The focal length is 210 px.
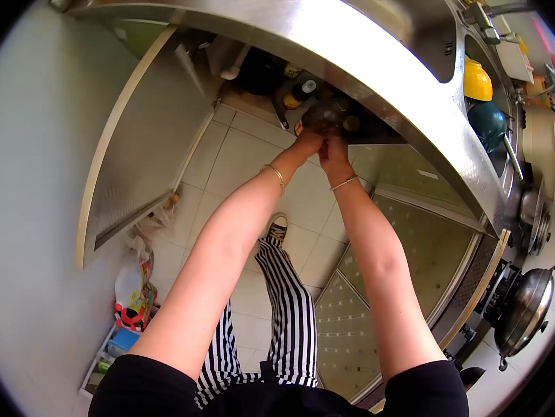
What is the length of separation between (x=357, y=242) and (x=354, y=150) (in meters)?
0.733

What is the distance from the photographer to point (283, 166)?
35.7 cm

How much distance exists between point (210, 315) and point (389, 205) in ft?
2.741

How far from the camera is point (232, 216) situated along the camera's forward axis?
273mm

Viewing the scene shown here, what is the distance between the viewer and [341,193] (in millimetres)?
388

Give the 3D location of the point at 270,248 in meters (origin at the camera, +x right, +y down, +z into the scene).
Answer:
(-0.029, 0.163, 0.864)

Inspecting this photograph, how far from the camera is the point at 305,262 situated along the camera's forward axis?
3.411 feet

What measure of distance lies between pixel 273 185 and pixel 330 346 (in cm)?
83.2

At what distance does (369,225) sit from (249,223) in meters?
0.192

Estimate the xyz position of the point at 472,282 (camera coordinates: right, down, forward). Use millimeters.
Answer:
(720, 269, 499)

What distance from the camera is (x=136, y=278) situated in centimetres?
70.6

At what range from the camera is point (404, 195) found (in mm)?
757

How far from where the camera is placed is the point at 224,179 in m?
0.906

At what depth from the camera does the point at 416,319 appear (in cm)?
19.6

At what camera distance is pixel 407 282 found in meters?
0.254

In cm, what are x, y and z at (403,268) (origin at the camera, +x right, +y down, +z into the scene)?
(19.0, 9.0, 27.3)
